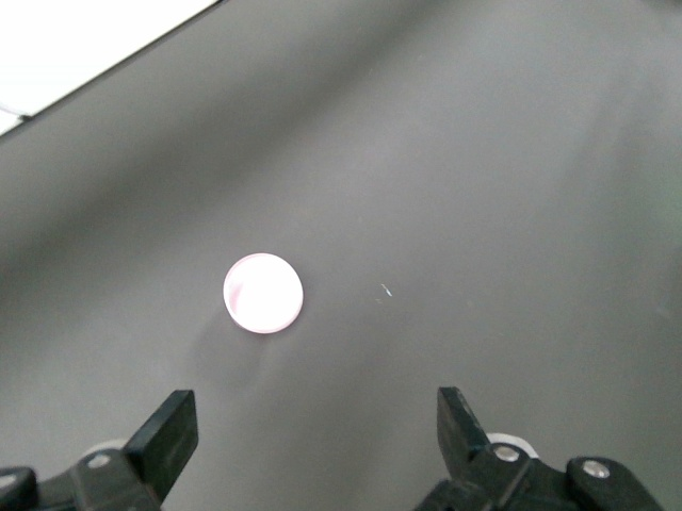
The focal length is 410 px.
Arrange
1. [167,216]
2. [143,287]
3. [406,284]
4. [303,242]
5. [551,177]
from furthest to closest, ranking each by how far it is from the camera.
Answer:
1. [551,177]
2. [406,284]
3. [303,242]
4. [167,216]
5. [143,287]

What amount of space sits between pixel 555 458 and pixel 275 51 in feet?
2.259

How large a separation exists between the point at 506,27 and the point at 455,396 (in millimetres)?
850

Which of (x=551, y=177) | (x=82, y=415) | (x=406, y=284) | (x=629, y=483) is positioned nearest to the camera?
(x=629, y=483)

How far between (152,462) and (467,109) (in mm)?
694

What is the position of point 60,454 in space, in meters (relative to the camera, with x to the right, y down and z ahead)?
(-0.264, 0.180, 0.380)

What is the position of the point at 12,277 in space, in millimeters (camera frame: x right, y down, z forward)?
(-328, 17, 404)

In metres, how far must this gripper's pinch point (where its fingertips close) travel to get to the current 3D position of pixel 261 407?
0.313

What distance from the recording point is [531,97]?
0.747 m

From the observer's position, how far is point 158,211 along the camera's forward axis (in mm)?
469

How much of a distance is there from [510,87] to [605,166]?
0.774 feet

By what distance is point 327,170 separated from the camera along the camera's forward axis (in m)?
0.560

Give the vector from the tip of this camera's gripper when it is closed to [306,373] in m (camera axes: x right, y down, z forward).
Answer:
(-0.034, 0.069, 0.313)

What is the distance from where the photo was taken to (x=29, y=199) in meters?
0.428

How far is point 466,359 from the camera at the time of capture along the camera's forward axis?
1.819 ft

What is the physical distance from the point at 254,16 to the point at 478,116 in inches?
15.13

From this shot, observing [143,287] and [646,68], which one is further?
[646,68]

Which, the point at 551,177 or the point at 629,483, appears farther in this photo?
the point at 551,177

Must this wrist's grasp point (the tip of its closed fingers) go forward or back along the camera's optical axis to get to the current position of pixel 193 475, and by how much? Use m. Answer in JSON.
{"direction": "forward", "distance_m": 0.247}

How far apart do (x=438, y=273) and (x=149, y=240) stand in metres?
0.370

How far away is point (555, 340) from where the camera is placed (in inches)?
24.23

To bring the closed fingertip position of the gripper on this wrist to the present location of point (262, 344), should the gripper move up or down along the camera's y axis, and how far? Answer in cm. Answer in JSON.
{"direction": "down", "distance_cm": 3.4}

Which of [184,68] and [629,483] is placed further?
[184,68]

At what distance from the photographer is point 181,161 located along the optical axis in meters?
0.495

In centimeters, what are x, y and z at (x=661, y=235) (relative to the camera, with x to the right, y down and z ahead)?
(59.5, -4.6, 76.9)

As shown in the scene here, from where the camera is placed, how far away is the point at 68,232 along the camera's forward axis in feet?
1.418

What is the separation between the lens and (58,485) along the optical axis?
103mm
